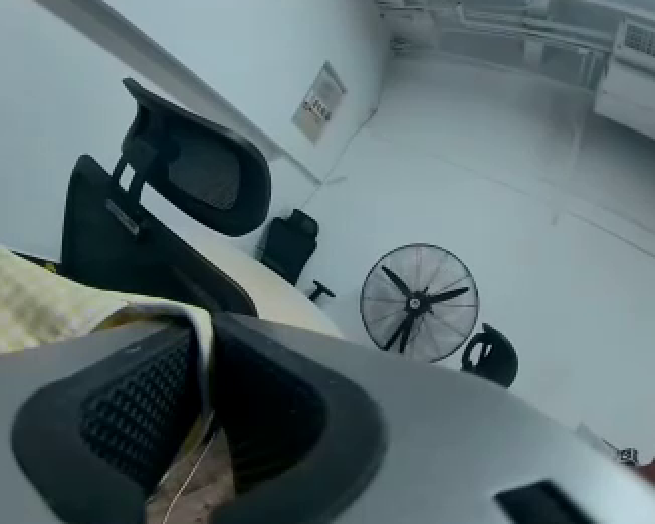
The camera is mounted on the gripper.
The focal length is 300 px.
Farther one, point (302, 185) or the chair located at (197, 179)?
Point (302, 185), by depth.

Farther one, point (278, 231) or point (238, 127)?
Point (278, 231), by depth.

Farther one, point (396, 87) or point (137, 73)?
Point (396, 87), by depth.

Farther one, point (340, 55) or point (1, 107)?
Point (340, 55), by depth.

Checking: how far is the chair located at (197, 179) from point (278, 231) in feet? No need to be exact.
Around 7 feet.

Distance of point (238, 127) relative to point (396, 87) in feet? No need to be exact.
Around 6 feet.

